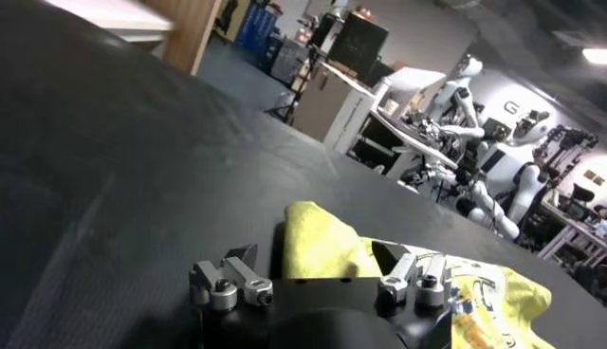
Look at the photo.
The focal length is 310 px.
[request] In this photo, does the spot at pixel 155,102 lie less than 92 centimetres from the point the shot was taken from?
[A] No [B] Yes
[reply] B
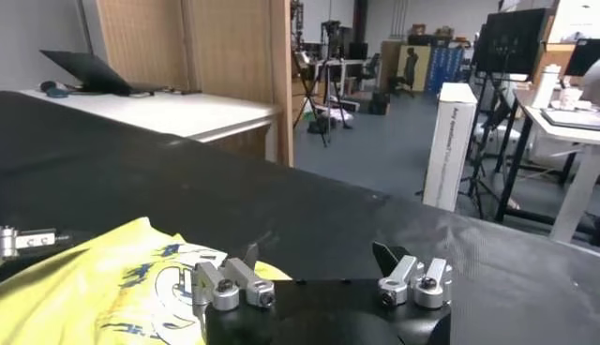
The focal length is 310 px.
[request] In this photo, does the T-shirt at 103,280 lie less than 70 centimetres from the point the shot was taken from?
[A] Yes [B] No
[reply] A
